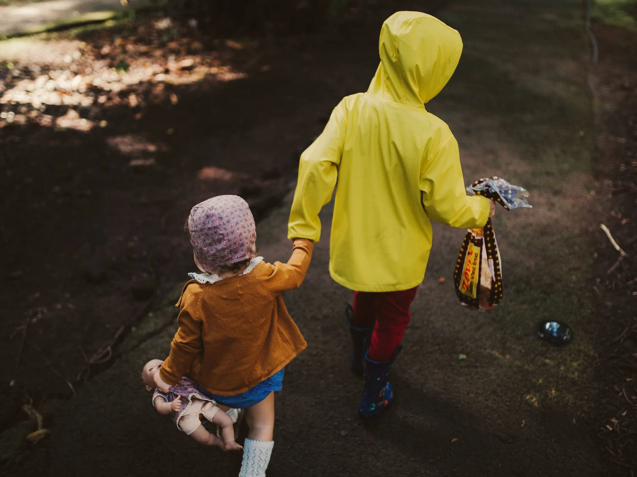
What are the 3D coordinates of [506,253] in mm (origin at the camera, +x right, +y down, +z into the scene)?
(1455, 114, 3804)

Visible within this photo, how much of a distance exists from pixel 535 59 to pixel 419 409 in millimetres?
7049

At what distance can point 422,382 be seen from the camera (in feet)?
9.19

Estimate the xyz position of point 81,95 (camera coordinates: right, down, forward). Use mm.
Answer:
(-2917, -1767, 6060)

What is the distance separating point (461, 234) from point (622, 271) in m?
1.16

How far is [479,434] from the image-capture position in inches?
98.9

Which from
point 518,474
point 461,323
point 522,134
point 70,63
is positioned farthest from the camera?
point 70,63

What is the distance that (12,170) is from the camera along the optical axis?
15.1 ft

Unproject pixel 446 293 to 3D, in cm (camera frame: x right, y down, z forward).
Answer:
(89, 39, 343)

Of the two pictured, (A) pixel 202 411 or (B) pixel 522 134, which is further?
(B) pixel 522 134

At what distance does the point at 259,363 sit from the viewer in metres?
1.99

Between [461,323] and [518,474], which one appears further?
[461,323]

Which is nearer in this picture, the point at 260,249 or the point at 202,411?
the point at 202,411

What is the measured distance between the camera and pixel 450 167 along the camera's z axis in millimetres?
1972

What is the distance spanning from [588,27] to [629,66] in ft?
8.48

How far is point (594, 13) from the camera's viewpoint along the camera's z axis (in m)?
10.6

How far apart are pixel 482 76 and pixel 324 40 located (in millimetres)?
2842

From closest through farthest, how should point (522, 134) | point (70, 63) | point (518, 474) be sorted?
1. point (518, 474)
2. point (522, 134)
3. point (70, 63)

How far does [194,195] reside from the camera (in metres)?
4.40

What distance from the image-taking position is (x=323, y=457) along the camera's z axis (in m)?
2.42

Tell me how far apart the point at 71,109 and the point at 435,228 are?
4.41m

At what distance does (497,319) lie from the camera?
3.20 meters

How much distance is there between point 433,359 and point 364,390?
0.62m
